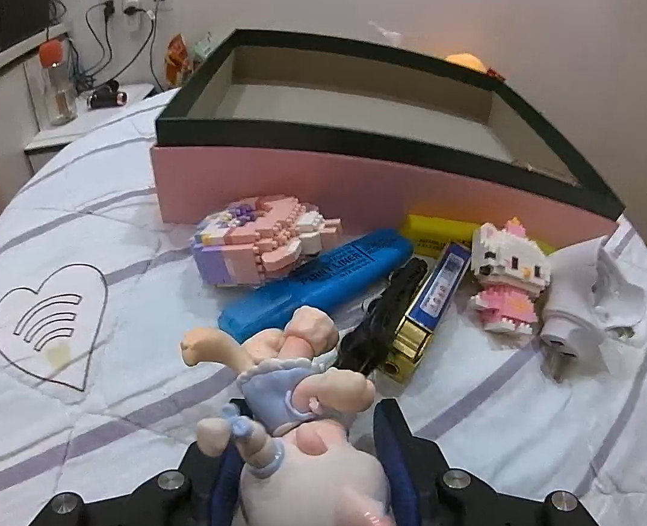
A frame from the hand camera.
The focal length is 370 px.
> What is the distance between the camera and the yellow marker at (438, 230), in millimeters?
186
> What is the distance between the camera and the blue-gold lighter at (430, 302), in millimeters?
150
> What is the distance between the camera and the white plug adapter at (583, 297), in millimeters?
149
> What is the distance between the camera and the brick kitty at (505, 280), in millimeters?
162
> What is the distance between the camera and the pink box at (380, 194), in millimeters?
185
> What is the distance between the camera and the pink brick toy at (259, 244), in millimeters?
139
